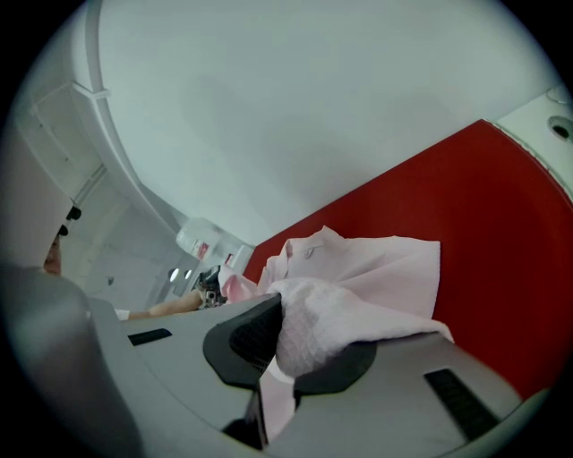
How far back from the lens is the spot at column 237, row 165? -> 39.2 centimetres
Find the depth of the spot at column 303, row 130. -> 25.1 centimetres
What is the Euclidean distance between the spot at column 313, row 229 and the spot at column 384, row 189? -> 21.9 centimetres
